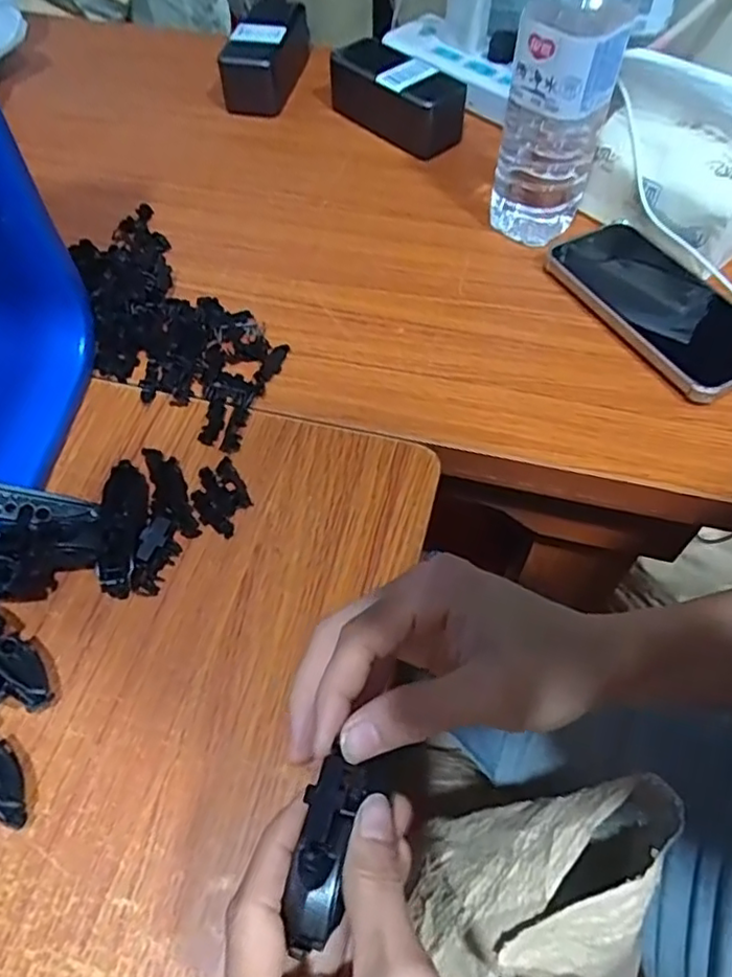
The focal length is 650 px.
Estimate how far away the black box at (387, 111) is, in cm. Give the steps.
Endpoints: (330, 63), (462, 131)
Physical span ≈ 13.2 cm
Apparent span = √((462 - 330)² + (131 - 63)²) = 148 px
Distance from the camera = focal length · physical span / apparent span = 650 · 13.2 / 148 = 58.0 cm
